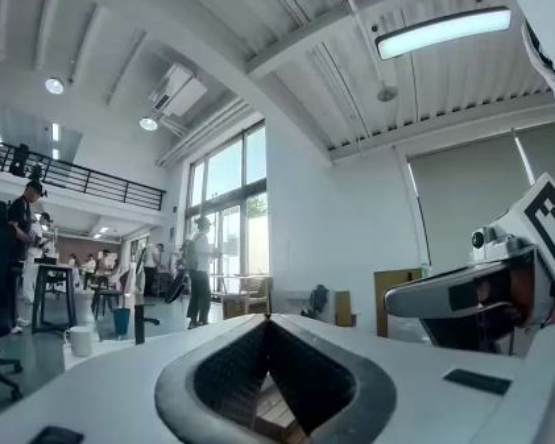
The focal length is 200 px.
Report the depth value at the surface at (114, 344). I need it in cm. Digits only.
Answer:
63
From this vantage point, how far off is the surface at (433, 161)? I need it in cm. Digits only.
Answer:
256
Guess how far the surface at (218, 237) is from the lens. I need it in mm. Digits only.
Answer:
5292
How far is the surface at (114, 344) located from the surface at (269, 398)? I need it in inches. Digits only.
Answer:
44
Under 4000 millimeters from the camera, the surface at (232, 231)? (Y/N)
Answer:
N
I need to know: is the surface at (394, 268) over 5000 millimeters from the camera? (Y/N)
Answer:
N
